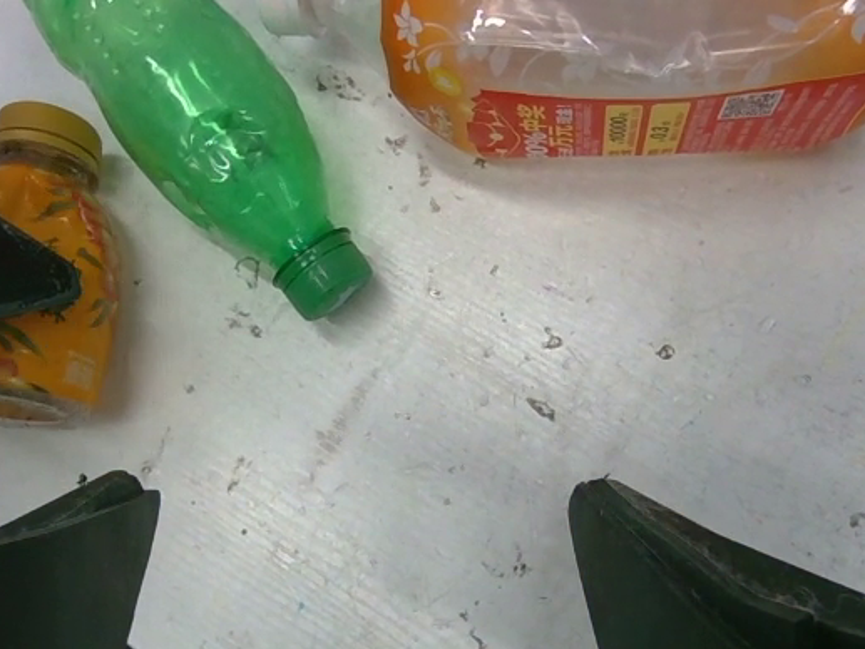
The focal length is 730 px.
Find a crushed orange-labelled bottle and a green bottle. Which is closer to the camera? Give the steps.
Crushed orange-labelled bottle: pixel (658, 67), depth ≈ 18.9 cm
Green bottle: pixel (199, 126), depth ≈ 23.7 cm
Compare the depths: 18.9 < 23.7
Closer to the camera: crushed orange-labelled bottle
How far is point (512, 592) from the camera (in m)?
0.245
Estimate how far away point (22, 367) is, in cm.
24.0
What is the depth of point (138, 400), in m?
0.286
